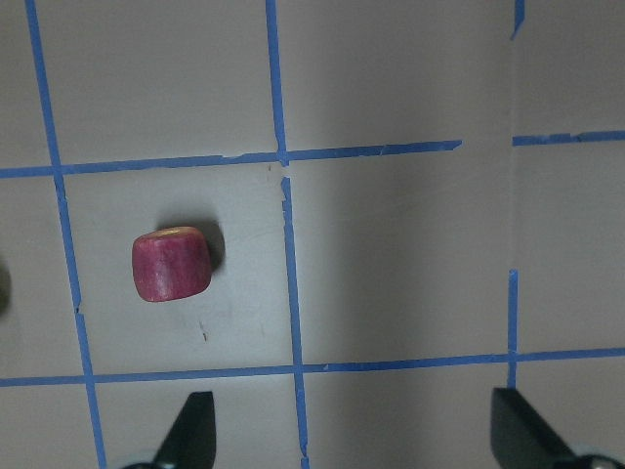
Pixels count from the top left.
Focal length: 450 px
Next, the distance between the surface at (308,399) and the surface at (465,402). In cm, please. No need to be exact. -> About 18 cm, straight-line.
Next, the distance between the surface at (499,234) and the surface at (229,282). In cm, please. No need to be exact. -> About 30 cm, straight-line.
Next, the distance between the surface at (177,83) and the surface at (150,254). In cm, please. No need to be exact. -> About 18 cm, straight-line.
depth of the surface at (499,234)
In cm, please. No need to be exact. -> Looks like 48 cm.
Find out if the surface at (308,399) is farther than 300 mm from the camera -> Yep
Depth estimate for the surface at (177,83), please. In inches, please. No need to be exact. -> The surface at (177,83) sits about 18 in away.
